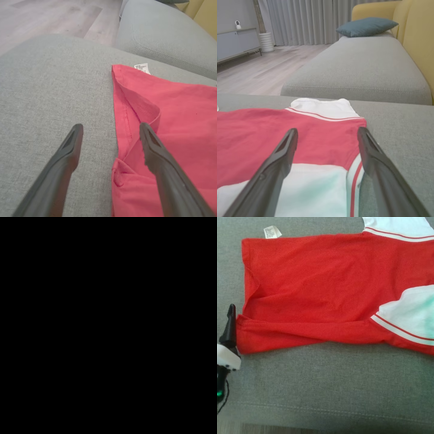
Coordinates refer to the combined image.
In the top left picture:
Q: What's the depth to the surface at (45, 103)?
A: Roughly 18.1 cm
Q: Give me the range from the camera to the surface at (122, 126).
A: Roughly 17.5 cm
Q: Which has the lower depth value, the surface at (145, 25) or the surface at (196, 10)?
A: The surface at (145, 25)
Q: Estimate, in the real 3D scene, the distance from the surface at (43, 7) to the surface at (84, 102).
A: Roughly 171.6 cm
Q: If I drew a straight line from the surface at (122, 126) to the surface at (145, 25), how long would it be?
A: Roughly 59.9 cm
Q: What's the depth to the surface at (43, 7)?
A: Roughly 146.1 cm
